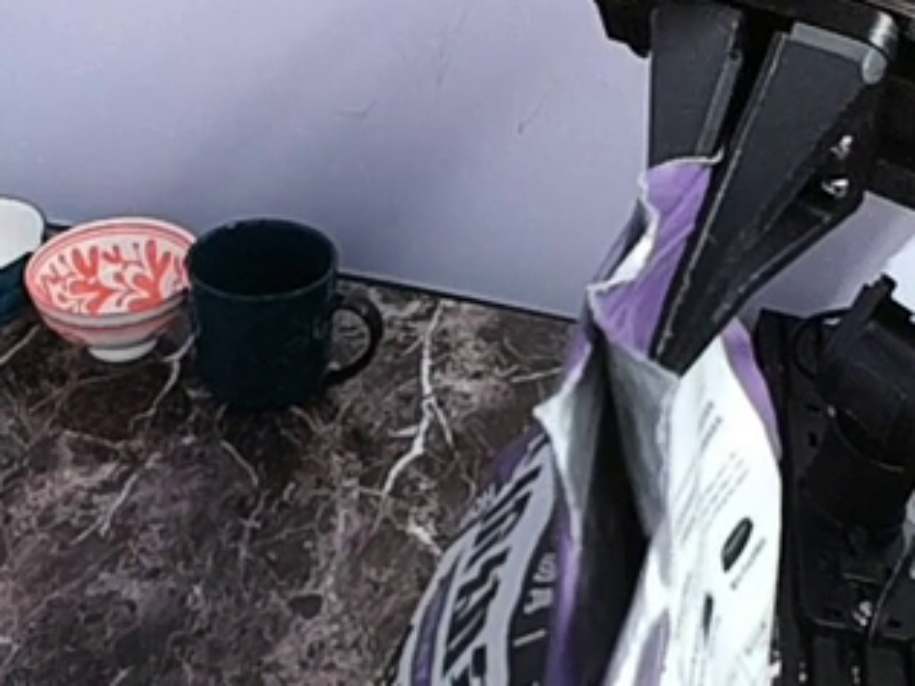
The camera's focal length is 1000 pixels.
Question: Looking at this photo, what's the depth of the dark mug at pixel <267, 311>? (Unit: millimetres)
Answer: 526 millimetres

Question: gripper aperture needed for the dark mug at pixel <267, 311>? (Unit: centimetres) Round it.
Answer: 10 centimetres

